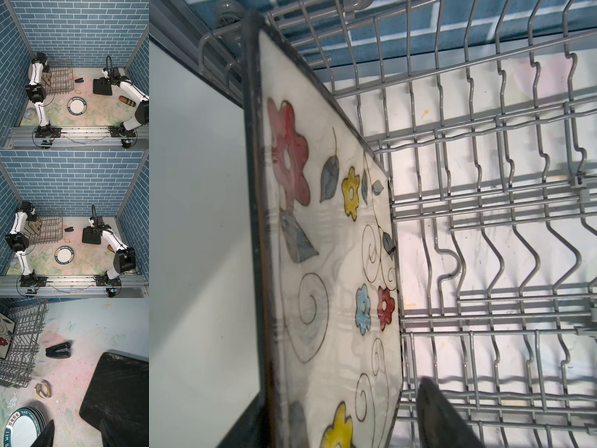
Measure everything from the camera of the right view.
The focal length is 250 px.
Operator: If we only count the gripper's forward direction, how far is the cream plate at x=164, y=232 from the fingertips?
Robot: Roughly 5.1 centimeters.
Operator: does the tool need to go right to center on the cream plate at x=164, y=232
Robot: No.
